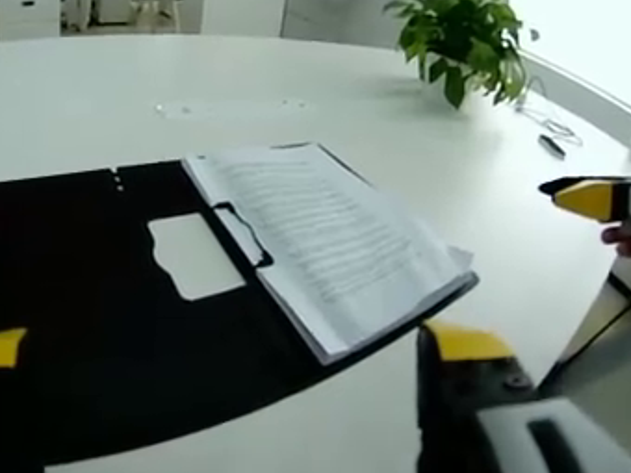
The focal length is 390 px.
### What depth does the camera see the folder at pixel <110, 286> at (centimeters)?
28.7cm

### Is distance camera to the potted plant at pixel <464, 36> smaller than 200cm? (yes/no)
yes

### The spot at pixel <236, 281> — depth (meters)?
0.333m

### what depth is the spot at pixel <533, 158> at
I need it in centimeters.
81.7cm

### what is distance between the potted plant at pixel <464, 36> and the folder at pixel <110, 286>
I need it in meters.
0.915m

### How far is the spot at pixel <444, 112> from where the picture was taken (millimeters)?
913mm

